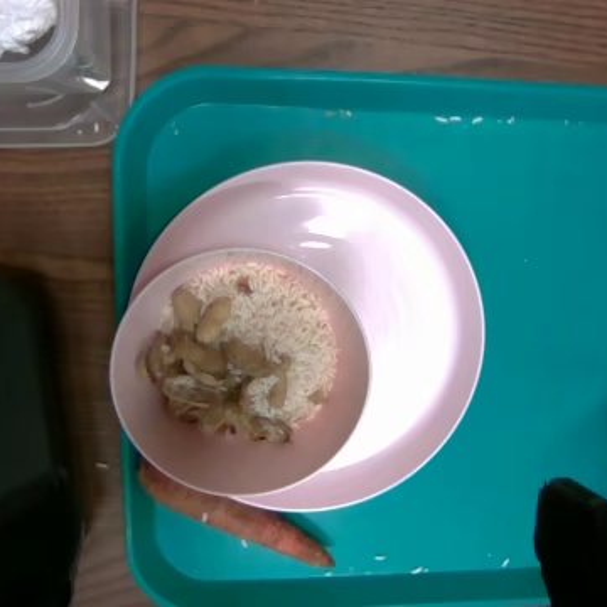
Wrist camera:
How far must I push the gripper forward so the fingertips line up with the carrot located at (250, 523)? approx. 143 millimeters
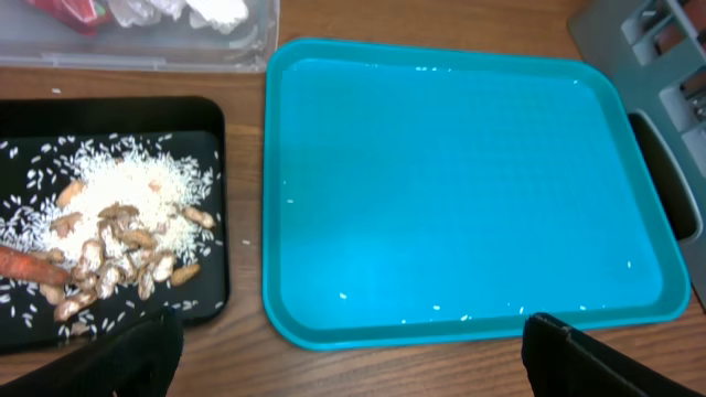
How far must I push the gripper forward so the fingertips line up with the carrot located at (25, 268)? approx. 133 millimeters
